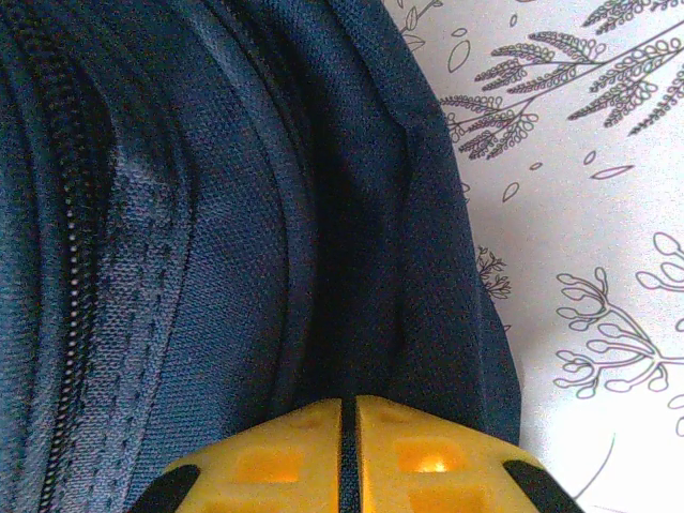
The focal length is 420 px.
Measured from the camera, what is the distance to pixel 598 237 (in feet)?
0.34

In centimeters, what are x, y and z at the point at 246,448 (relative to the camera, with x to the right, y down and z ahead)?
(-1.6, 3.2, 6.9)

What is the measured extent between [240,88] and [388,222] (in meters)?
0.04

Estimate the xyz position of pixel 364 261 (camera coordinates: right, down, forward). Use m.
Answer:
(0.005, 0.001, 0.099)

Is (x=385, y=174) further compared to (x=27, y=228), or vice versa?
(x=385, y=174)

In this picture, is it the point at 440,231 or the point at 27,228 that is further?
the point at 440,231

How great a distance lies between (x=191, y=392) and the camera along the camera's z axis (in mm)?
83

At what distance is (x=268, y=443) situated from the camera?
0.07m

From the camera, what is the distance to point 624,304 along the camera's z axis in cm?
10.4

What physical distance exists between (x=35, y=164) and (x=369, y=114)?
0.07m

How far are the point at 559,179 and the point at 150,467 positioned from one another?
11.7 cm

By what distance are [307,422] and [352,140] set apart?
2.43 inches

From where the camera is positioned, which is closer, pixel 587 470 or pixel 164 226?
pixel 164 226

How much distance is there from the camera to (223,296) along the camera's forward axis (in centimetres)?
8.0

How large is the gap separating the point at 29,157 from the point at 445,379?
0.09m

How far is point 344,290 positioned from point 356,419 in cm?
3.0

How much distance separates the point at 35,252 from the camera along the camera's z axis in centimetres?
6.8

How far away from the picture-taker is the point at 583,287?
0.352ft

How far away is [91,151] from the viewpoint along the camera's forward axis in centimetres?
7.2

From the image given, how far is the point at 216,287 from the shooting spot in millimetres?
80

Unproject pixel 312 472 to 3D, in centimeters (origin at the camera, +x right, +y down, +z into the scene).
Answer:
(-0.4, 3.2, 6.2)
